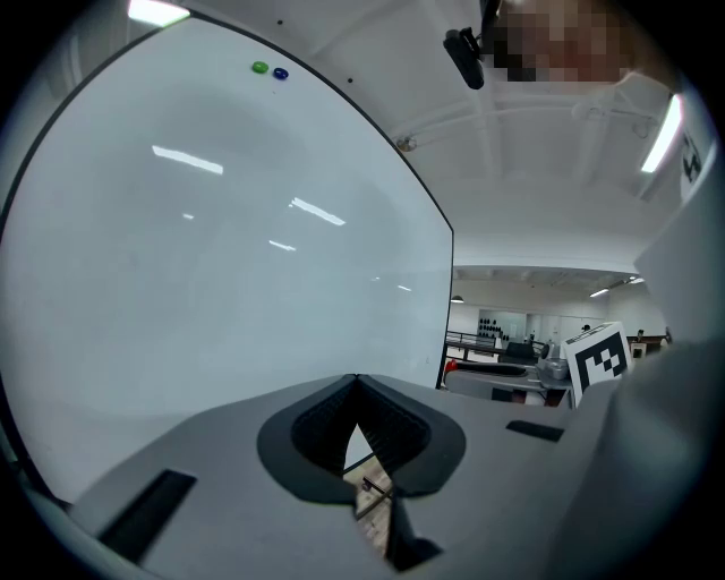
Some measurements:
How far into the scene is the surface at [214, 238], counting from the camera? [metres]
Around 0.148 meters
What's the distance from my viewpoint to the surface at [304, 304]? [metres]
Around 0.231 meters
Please tell me the depth of the surface at [475, 374] as seen from the camera. [metres]
Around 0.156 meters
Which one is closer to the lens, the surface at [241, 382] or the surface at [510, 237], in this image?
The surface at [241, 382]
If you measured straight from the surface at [304, 304] to the surface at [443, 331] with a ruler, what would you get? [metres]
Around 0.642 meters
